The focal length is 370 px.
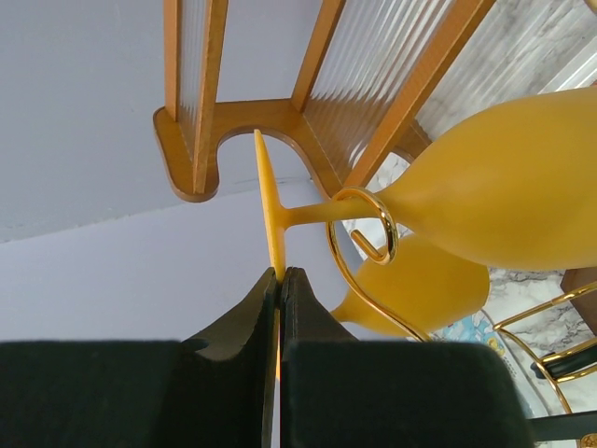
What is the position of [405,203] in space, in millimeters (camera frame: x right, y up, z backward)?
(43, 10, -154)

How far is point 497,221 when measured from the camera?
142mm

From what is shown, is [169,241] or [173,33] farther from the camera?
[169,241]

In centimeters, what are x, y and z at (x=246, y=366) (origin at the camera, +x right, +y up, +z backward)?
(-0.8, -1.9, -5.0)

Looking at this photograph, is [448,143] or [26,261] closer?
[448,143]

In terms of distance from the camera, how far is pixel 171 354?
33 millimetres

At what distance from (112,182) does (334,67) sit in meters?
0.379

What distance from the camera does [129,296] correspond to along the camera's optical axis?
1.775 feet

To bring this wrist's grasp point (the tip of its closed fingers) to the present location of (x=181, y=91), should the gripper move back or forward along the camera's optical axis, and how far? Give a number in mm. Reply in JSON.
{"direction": "forward", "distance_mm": 164}

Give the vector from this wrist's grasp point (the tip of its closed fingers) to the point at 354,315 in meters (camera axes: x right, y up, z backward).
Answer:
(0.046, -0.045, -0.118)

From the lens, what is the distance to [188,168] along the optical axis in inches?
12.62

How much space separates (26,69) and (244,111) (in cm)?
22.6

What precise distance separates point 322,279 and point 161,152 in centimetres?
38.5

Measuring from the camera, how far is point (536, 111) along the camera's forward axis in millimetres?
139

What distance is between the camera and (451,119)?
1.360 feet

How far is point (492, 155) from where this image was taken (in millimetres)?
138

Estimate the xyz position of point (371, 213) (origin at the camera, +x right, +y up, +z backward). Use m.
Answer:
(0.029, 0.007, -0.155)

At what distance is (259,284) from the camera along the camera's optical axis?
0.121 metres

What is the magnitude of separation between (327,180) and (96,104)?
297 mm

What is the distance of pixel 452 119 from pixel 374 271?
240mm

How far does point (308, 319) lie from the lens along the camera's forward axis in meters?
0.089

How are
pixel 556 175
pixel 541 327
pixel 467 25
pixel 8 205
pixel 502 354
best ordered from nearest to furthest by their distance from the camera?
pixel 556 175 → pixel 467 25 → pixel 541 327 → pixel 502 354 → pixel 8 205

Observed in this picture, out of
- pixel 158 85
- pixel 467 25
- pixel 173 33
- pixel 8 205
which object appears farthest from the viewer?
pixel 8 205

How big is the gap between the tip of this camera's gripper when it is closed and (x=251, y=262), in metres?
0.483

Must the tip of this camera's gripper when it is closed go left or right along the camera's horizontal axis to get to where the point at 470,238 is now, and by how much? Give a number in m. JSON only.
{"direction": "right", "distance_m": 0.077}

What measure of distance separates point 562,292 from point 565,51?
0.215m

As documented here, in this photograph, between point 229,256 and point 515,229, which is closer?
point 515,229
